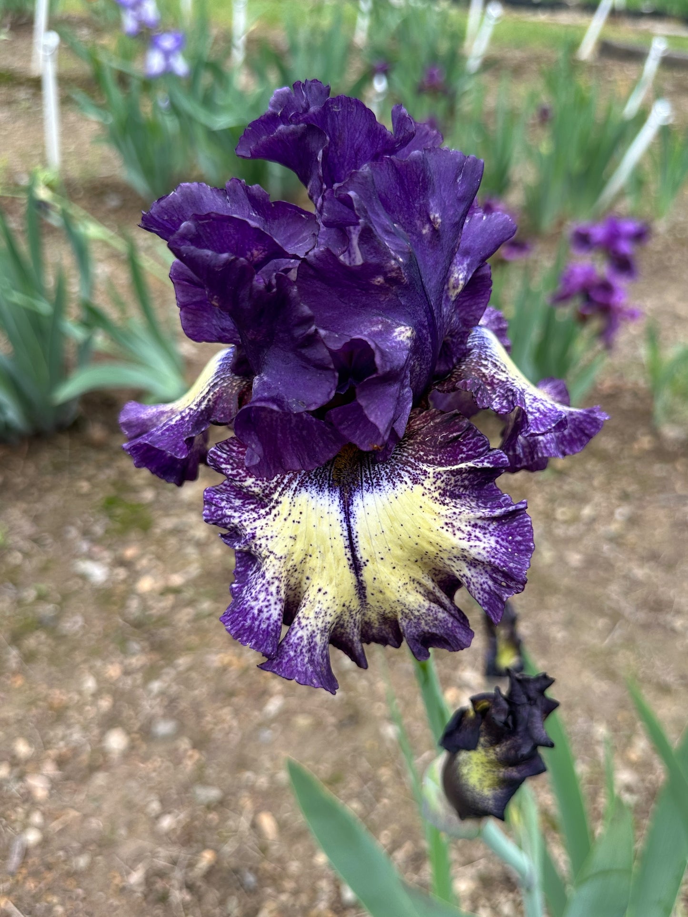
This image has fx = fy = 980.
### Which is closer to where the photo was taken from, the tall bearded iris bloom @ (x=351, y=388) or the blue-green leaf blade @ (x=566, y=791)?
The tall bearded iris bloom

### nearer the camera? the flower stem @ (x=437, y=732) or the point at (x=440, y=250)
The point at (x=440, y=250)

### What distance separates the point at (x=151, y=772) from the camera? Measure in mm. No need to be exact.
510 mm

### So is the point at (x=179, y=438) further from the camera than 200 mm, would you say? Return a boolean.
True

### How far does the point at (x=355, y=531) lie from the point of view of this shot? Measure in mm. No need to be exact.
255 mm

